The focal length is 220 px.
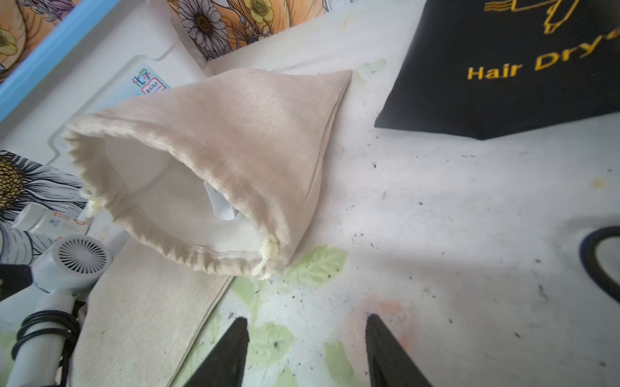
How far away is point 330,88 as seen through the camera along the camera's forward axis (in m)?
0.24

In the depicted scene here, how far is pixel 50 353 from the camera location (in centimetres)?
23.5

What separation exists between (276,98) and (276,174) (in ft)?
0.27

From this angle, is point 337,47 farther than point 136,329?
Yes

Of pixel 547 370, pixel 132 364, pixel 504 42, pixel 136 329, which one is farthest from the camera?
pixel 136 329

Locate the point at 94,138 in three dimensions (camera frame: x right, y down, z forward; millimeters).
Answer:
(-138, -39, 143)

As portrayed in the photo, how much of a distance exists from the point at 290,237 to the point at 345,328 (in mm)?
66

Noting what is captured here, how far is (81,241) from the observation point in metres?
0.31

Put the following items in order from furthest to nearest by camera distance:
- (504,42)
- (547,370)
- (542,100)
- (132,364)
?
(132,364), (504,42), (542,100), (547,370)

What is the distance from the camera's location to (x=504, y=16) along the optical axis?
18.9 centimetres

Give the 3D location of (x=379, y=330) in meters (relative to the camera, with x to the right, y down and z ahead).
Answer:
(0.028, 0.045, 0.082)

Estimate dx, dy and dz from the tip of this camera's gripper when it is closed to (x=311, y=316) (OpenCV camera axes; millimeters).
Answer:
(5, 26, 61)

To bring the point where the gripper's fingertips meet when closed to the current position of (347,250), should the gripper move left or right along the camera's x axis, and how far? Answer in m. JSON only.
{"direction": "right", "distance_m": 0.032}

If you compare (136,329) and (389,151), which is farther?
(136,329)

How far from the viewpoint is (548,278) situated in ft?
0.37

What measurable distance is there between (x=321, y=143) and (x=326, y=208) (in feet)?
0.18

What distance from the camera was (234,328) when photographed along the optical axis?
8.5 centimetres

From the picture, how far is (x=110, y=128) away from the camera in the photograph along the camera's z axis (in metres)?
0.12

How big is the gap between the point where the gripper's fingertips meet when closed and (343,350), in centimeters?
6.2

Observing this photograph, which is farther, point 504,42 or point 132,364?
point 132,364

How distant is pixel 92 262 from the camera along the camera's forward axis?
1.002 feet

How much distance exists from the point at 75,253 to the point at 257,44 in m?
0.45

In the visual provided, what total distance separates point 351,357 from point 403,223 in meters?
0.09

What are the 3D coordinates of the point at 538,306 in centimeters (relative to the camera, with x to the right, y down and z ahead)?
(11.9, 4.9, 11.0)

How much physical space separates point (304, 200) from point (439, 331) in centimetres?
11.0

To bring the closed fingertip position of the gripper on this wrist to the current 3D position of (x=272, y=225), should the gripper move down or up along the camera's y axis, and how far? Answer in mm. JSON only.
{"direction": "up", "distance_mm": 36}

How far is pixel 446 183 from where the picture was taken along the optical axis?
156 mm
